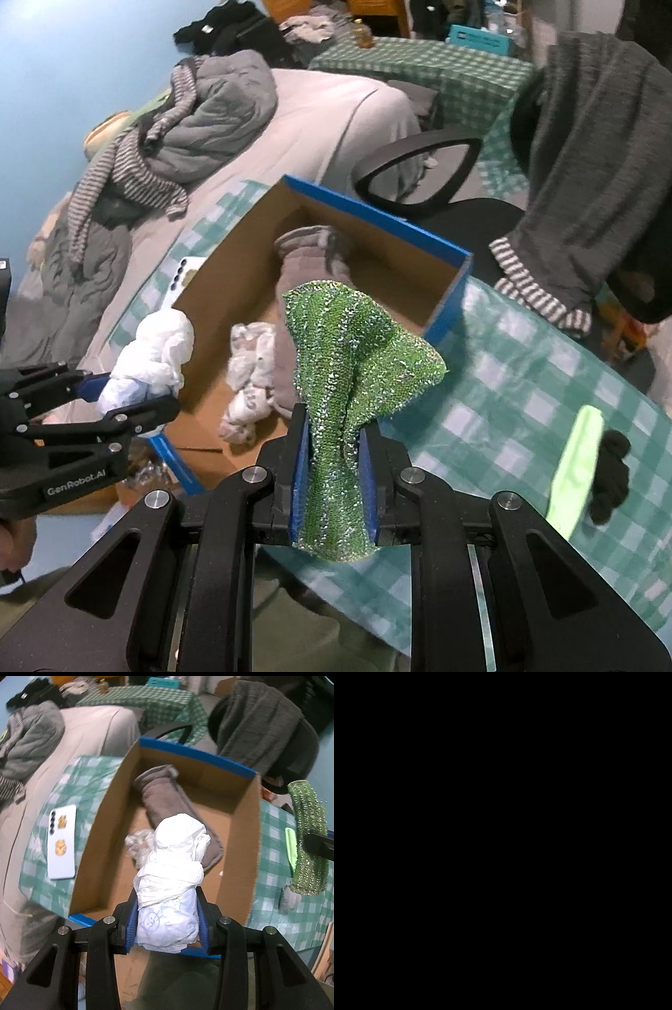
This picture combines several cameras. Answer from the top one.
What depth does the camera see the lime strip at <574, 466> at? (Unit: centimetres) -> Estimated at 23.5 cm.
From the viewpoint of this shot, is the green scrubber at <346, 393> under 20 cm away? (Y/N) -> Y
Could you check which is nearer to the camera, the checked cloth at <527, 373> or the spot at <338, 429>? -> The spot at <338, 429> is closer to the camera.
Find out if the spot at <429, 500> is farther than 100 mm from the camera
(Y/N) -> N
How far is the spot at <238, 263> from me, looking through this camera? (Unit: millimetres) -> Roughly 347 mm.
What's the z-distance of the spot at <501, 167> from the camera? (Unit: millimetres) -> About 1167 mm.
